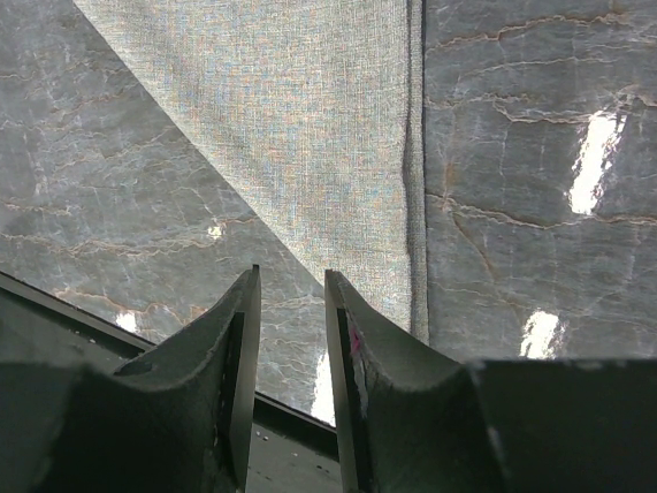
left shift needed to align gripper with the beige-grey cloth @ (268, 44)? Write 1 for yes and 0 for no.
1

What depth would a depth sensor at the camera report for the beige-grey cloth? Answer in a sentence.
It's 202 mm away.

